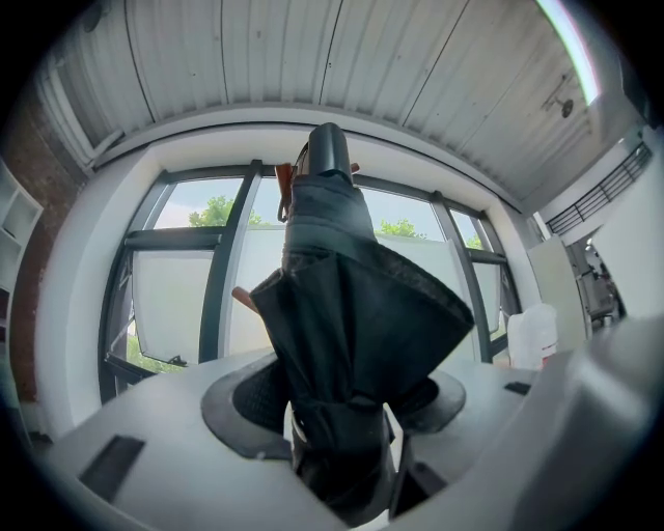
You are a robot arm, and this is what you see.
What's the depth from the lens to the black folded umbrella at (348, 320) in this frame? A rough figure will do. 7 centimeters
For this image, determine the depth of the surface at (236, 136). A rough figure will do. 75 centimeters
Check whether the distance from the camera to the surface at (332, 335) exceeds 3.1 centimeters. yes
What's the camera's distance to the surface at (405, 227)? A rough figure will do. 113 centimeters
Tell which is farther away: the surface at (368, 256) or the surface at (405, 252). the surface at (405, 252)
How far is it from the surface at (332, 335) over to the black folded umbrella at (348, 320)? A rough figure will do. 1 centimeter
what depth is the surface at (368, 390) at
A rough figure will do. 7 centimeters
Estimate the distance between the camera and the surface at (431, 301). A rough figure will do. 6 centimeters
